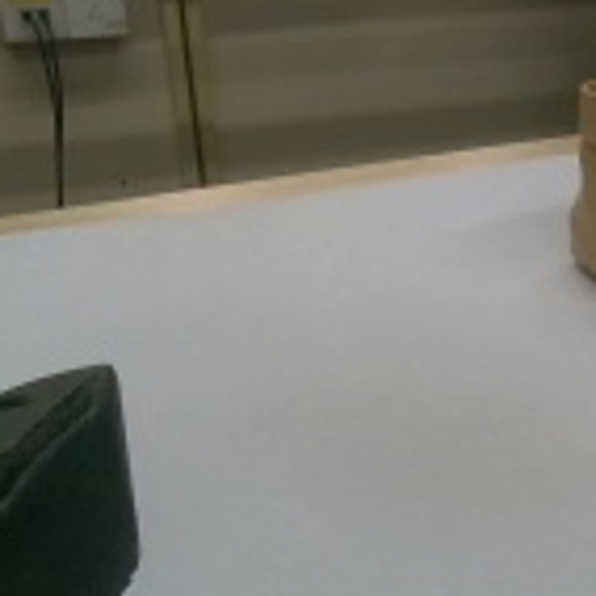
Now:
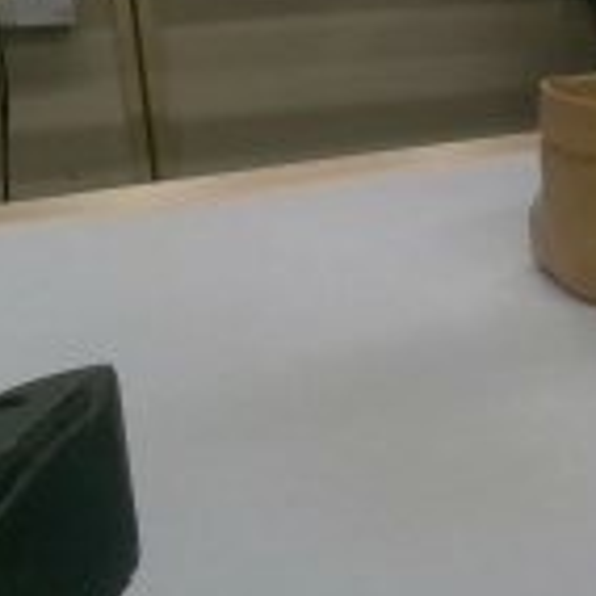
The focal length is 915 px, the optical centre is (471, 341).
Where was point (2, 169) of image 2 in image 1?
[56, 177]
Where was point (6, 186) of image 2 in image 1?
[60, 193]
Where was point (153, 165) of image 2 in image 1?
[201, 171]
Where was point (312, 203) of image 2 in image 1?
[357, 206]
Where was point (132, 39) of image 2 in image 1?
[181, 49]
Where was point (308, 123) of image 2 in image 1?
[352, 130]
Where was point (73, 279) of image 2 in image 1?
[128, 280]
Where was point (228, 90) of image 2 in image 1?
[274, 97]
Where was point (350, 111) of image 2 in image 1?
[393, 117]
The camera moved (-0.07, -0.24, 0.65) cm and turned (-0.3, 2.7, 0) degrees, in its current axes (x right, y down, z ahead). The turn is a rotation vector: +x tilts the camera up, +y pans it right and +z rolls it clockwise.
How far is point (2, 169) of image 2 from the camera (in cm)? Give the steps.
Match in image 1: (56, 177)
Lens distortion: small
Without the rotation = (56, 177) rotated by (0.3, -2.7, 0) degrees = (2, 168)
Disparity in y = 168 − 169 = -1 px, too small to triangulate
Depth ≈ 139.5 cm
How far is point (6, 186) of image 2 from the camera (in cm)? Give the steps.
Match in image 1: (60, 193)
Lens distortion: small
Without the rotation = (60, 193) rotated by (0.3, -2.7, 0) degrees = (7, 185)
Disparity in x = 7 − 6 = 1 px, too small to triangulate
Depth ≈ 140.7 cm
